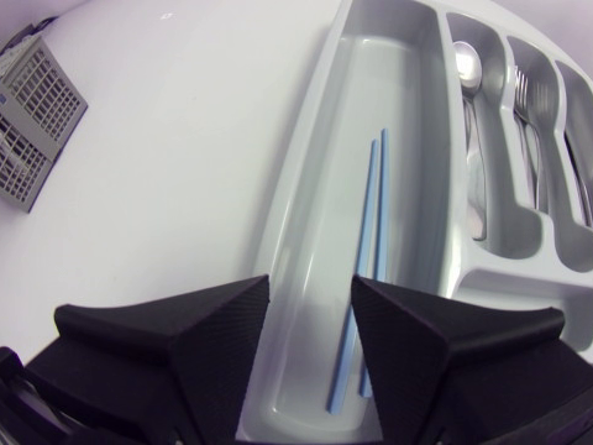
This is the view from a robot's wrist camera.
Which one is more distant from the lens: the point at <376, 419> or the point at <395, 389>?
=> The point at <376, 419>
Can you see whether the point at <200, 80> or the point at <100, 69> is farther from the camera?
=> The point at <100, 69>
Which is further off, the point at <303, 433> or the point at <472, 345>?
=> The point at <303, 433>
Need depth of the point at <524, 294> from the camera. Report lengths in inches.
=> Around 4.9 inches
